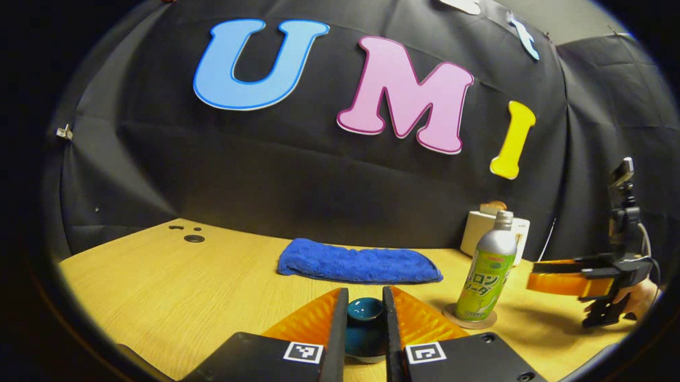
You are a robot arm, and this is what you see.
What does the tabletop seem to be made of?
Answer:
Light wood
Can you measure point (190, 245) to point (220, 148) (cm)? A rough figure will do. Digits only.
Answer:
27
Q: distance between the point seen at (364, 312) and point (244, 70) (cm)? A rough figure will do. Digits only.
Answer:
59
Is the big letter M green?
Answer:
No, it's pink.
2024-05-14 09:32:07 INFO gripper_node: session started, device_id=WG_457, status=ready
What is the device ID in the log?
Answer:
WG_457
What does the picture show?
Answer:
A gripper over a wooden table with a teal cup, a folded blue cloth and a green and silver bottle, in front of a black backdrop with colourful letters.
